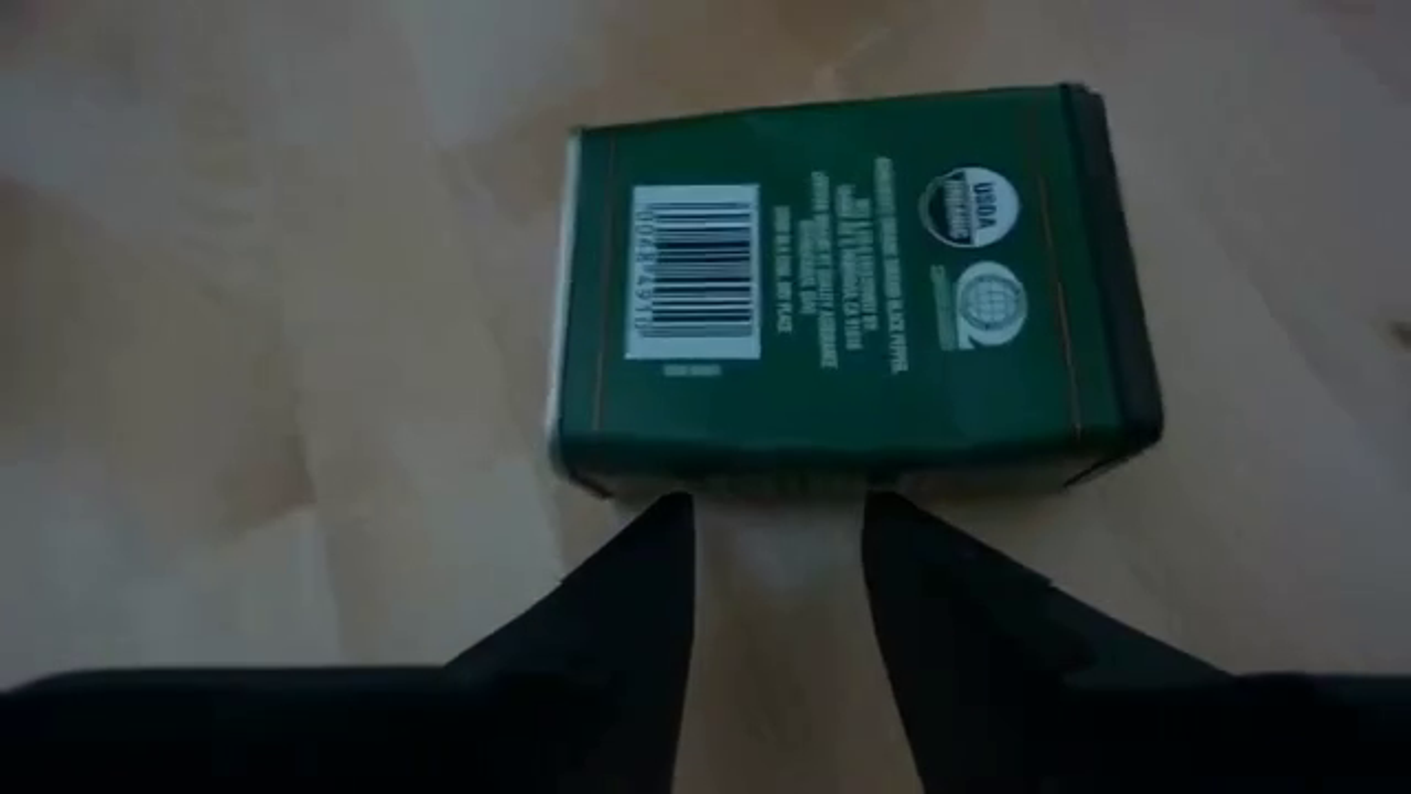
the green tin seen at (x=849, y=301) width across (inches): 3.2
